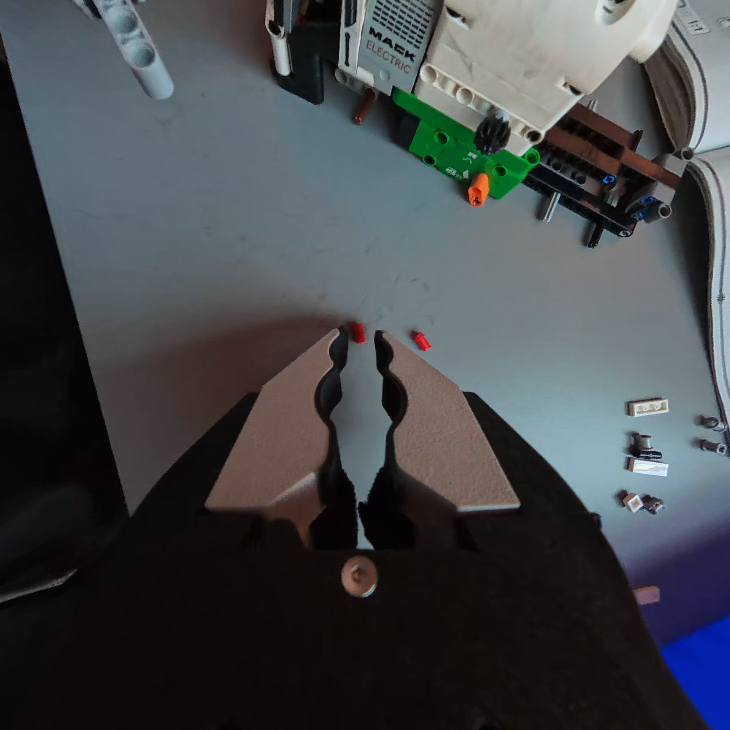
1. Which is nearer to the camera, would you say: the spot at pixel <565, 619> or the spot at pixel <225, 368>? Reply in plain English.
Of the spot at pixel <565, 619> and the spot at pixel <225, 368>, the one in front from the camera's view is the spot at pixel <565, 619>.
2. Which one is deeper in the image, the spot at pixel <303, 403> or the spot at pixel <729, 255>? Reply in plain English.
Between the spot at pixel <729, 255> and the spot at pixel <303, 403>, the one lying at greater depth is the spot at pixel <729, 255>.
3. depth from camera for the spot at pixel <203, 250>
Report lengths in centimeters. Reply in plain English.
From where the picture was taken, the spot at pixel <203, 250> is about 14.8 centimeters away.
